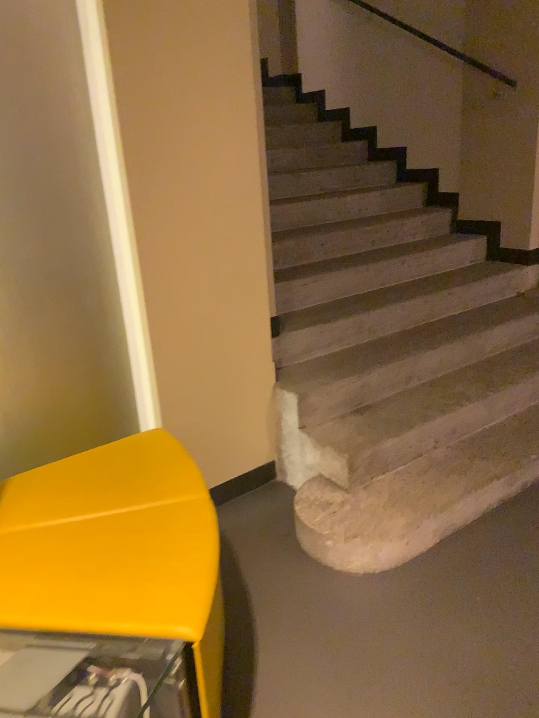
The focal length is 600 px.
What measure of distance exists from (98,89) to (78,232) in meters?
0.48

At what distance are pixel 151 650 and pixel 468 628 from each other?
1.02 m

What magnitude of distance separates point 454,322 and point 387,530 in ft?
5.03

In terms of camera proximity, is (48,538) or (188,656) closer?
(188,656)

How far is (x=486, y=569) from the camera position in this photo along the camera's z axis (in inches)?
80.5

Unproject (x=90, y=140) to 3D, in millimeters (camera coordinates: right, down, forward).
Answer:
(-606, -716, 2027)

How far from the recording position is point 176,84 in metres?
2.01

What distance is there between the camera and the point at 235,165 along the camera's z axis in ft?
7.31

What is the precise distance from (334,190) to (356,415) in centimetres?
198

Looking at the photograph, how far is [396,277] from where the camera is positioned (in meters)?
3.43

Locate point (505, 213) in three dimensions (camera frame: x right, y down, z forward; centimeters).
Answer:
(147, -86, 370)

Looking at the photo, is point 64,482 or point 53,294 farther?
point 53,294

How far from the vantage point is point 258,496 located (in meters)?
2.59

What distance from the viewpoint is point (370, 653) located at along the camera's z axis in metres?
1.75

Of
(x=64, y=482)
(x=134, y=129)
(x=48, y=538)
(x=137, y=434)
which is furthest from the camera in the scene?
(x=137, y=434)

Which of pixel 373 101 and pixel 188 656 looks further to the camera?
pixel 373 101

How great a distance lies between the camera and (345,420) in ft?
8.22

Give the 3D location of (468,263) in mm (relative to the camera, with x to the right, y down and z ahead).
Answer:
(1253, -547, 3732)

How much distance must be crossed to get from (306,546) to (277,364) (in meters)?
0.84

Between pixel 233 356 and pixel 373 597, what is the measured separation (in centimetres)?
104

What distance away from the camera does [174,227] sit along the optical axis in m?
2.13

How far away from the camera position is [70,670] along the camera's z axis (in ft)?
4.02

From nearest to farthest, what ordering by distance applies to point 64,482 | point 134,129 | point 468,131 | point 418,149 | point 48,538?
point 48,538, point 64,482, point 134,129, point 468,131, point 418,149
